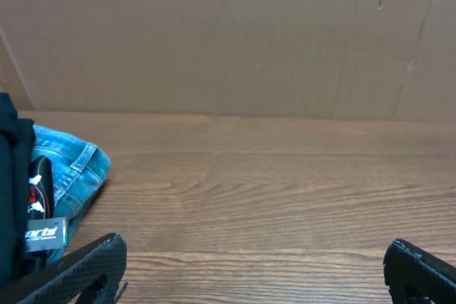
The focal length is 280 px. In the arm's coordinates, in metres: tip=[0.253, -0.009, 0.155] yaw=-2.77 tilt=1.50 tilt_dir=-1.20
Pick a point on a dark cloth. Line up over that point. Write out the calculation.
Dark cloth: at (9, 131)
Going straight down, the gripper lands: below the picture
Offset right in the picture ≈ -0.227 m
Offset up in the picture ≈ 0.160 m
Picture right, in the arm's axes = (cos(yaw), sin(yaw)) = (cos(-2.77), sin(-2.77)) = (-0.932, -0.363)
Picture up, in the arm's axes = (-sin(yaw), cos(yaw)) = (0.363, -0.932)
Move = offset right * picture right + offset up * picture up = -0.227 * (-0.932, -0.363) + 0.160 * (0.363, -0.932) = (0.270, -0.067) m
Goal = tip + move = (0.253, -0.009) + (0.270, -0.067) = (0.523, -0.076) m
Length of the move = sqrt(0.270^2 + (-0.067)^2) = 0.278 m
Lined up already (within 0.02 m)? 0.278 >= 0.02, so no
